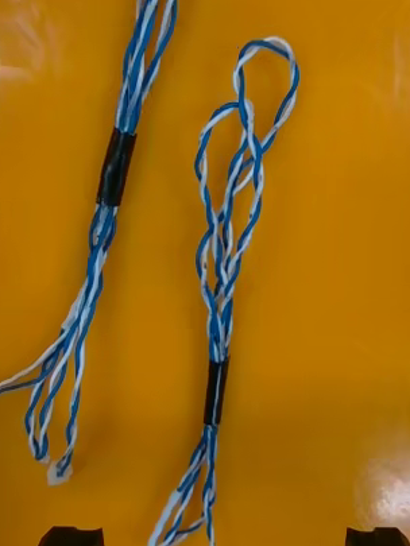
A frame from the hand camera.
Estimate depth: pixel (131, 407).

5.8 inches

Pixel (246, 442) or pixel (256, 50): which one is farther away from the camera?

pixel (246, 442)

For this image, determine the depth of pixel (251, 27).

4.8 inches

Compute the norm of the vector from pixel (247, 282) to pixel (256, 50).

2.2 inches

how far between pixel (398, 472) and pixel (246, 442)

1.9 inches

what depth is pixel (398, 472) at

6.2 inches

